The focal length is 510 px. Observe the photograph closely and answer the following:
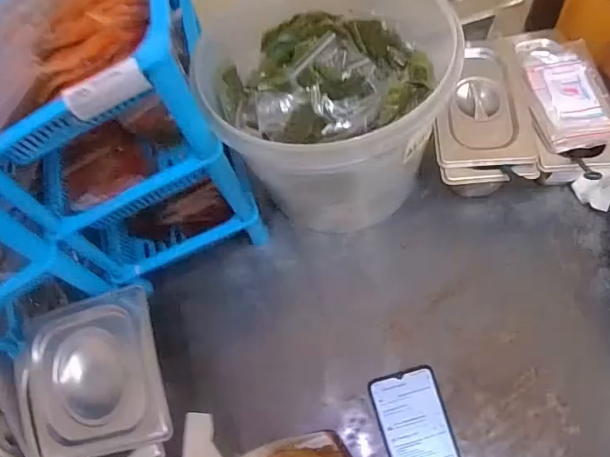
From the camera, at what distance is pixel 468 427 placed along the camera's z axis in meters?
0.51

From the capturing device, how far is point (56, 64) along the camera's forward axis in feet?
1.18

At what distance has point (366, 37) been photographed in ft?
1.81

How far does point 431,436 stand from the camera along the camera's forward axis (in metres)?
0.51

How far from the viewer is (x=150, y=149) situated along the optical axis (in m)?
0.53

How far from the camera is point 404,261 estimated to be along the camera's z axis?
608mm

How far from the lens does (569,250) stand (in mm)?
575

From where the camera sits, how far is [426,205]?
25.06 inches
